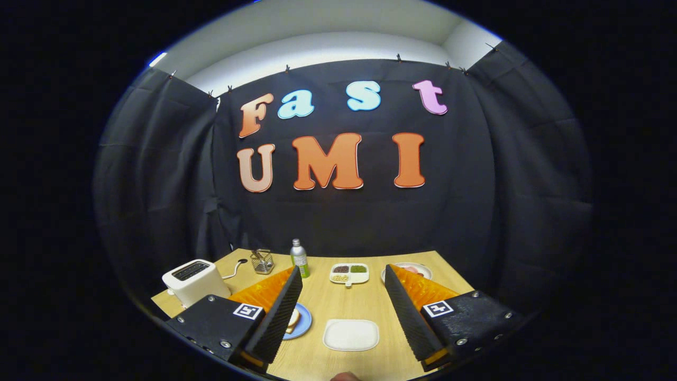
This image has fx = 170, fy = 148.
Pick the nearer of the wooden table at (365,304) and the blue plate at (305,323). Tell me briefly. The blue plate, it seems.
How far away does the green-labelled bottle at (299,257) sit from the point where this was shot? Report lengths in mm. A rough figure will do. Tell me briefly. That's 615mm.
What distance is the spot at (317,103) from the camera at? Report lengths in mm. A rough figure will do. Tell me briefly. 852mm or so.
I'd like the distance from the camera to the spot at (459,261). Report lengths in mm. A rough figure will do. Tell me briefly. The spot at (459,261) sits about 783mm away.
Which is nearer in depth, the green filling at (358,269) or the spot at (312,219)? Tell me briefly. The green filling at (358,269) is the nearer one.
